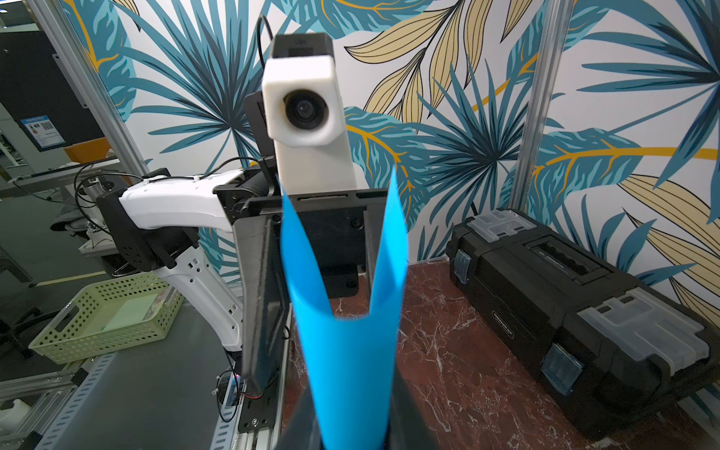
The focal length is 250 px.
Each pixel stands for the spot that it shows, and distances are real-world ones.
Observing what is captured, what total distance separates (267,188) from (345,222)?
0.436ft

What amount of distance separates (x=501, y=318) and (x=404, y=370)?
234 mm

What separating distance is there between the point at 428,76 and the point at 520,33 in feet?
0.722

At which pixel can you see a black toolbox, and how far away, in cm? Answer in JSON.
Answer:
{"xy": [564, 304], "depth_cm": 41.9}

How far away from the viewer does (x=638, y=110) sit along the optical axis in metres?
0.457

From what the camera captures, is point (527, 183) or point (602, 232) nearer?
point (602, 232)

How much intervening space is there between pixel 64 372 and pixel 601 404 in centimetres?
110.8

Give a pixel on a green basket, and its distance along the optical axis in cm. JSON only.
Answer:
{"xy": [105, 311], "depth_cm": 78.9}

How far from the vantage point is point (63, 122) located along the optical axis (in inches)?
25.28

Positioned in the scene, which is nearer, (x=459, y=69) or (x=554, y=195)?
(x=459, y=69)

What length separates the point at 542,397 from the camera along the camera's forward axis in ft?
1.558

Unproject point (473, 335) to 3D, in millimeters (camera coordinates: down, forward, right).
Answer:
(248, 591, 278)

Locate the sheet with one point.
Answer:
(347, 351)

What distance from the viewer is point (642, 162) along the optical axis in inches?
18.31

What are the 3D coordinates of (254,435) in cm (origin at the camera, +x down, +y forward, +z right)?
(38.4, 48.5, -19.3)

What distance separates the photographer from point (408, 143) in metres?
0.669

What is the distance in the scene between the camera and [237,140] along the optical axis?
621 millimetres

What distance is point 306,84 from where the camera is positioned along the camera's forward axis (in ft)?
0.374

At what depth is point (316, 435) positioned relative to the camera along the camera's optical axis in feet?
0.199

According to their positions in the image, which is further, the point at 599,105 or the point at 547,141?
the point at 547,141
